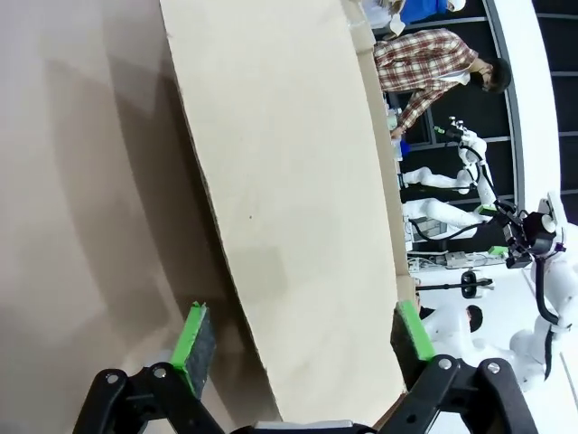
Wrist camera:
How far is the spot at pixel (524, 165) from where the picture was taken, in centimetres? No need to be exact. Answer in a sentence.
The spot at pixel (524, 165) has a depth from the camera of 366cm.

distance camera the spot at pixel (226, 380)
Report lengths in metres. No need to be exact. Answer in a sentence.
The estimated depth of the spot at pixel (226, 380) from the camera is 0.20m.

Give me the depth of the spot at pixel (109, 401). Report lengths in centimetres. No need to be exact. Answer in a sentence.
The spot at pixel (109, 401) appears at a camera distance of 8cm.

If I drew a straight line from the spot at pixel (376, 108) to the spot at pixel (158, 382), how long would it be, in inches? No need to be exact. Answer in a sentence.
Going straight from the spot at pixel (376, 108) to the spot at pixel (158, 382) covers 17in.

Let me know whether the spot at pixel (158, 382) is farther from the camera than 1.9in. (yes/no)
Yes.

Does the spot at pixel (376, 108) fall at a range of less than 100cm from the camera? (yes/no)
Yes.

